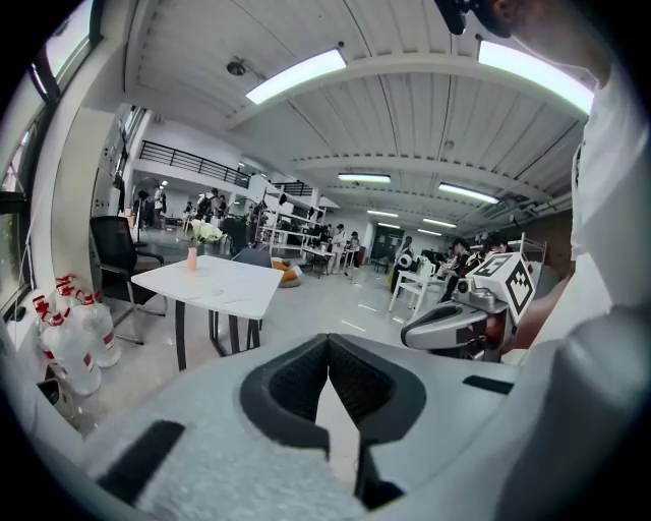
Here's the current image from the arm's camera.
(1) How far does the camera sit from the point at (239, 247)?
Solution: 9.3 ft
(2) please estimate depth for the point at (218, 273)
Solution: 2.7 ft
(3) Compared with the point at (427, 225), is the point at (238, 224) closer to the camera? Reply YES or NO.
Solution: YES
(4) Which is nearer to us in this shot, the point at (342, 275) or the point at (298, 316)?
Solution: The point at (298, 316)
